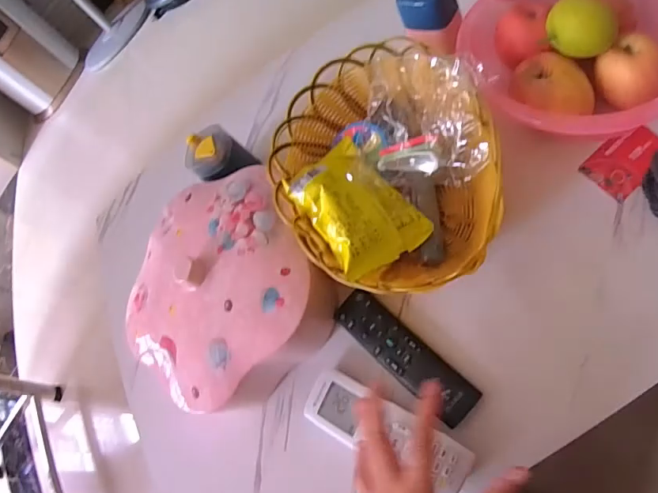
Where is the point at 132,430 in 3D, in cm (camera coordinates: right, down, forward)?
(-26.0, 20.9, 54.3)

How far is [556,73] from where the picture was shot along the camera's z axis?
0.373 m

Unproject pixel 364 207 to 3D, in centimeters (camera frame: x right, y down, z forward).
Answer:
(2.8, -3.1, 39.1)

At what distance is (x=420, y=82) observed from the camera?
1.259 ft

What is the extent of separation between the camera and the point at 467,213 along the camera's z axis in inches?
16.25

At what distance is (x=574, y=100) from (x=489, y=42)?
115 mm

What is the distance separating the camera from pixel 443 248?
16.05 inches

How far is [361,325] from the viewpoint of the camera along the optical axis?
43.1cm

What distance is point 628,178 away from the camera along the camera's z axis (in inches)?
14.78

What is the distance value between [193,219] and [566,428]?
0.394 m

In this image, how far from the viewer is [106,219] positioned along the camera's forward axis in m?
0.707

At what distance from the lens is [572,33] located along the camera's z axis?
0.350m

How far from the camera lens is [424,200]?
42.2 cm

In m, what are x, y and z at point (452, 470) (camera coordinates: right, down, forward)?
(0.088, 0.174, 0.339)
